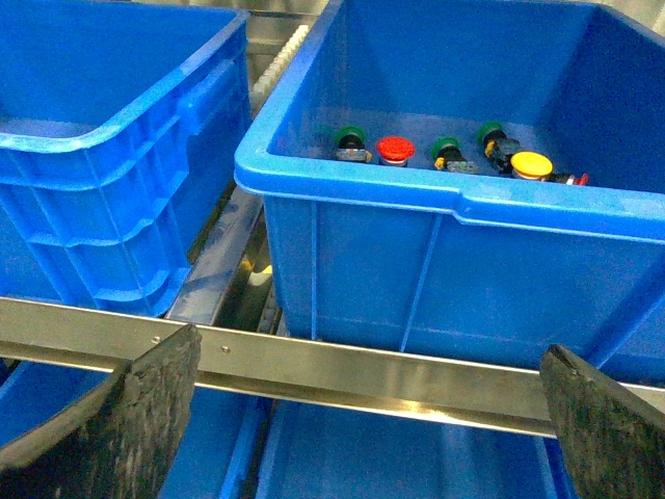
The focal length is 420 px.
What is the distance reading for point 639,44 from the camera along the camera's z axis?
1.422 feet

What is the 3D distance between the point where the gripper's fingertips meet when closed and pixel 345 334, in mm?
207

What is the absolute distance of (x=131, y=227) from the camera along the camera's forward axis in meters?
0.284

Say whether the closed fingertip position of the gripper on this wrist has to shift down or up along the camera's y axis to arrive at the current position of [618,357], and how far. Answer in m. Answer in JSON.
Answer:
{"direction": "down", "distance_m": 0.049}

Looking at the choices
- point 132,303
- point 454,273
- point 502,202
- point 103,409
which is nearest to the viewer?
point 103,409

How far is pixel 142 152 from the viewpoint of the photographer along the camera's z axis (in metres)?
0.275

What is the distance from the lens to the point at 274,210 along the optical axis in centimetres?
22.8

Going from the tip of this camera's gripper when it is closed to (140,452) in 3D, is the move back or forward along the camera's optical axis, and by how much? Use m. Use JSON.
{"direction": "back", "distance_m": 0.025}

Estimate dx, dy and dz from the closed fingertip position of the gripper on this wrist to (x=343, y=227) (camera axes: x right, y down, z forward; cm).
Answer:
(-0.2, -3.6, 12.7)

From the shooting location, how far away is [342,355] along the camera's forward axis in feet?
0.937

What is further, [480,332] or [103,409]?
[480,332]

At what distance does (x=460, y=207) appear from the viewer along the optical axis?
0.193 meters

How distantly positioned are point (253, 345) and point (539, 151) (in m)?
0.490

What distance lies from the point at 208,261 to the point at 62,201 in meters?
0.130

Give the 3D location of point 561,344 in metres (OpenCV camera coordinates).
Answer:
(0.155, 0.061, 0.276)

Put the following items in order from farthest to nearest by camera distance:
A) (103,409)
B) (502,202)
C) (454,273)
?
(454,273) → (502,202) → (103,409)

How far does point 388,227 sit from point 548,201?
0.255 feet

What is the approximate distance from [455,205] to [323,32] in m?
0.277

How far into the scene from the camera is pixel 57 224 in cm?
26.2

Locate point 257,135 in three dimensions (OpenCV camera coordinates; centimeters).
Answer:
(-4.2, -6.7, 23.4)

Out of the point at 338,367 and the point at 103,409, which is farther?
the point at 338,367

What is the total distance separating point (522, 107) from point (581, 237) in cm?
50.2

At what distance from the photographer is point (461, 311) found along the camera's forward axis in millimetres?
267

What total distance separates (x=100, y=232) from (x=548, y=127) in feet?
2.019

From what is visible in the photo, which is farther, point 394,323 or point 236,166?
point 394,323

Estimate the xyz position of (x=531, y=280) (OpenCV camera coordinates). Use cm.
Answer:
(11.4, 1.5, 23.5)

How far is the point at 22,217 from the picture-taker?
0.266 metres
